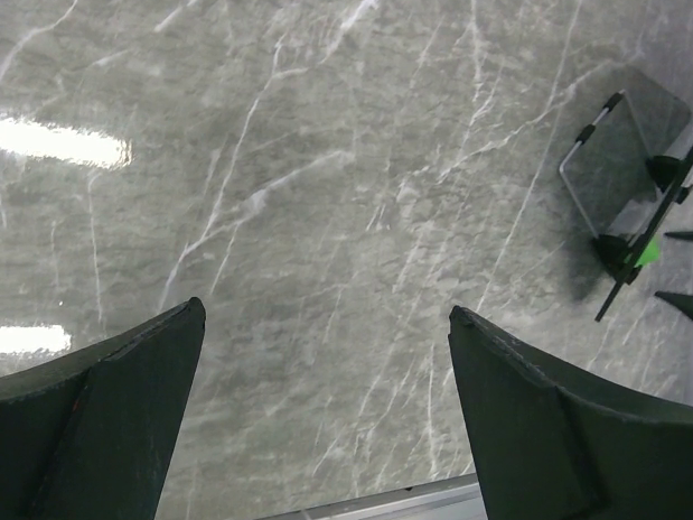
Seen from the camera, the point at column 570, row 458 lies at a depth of 71 millimetres.
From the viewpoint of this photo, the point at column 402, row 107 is 384 millimetres away.
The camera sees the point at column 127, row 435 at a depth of 96 millimetres.
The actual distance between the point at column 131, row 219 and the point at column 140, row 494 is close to 228 millimetres.
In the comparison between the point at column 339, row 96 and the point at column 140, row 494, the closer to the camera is the point at column 140, row 494.
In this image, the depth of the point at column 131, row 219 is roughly 293 millimetres.
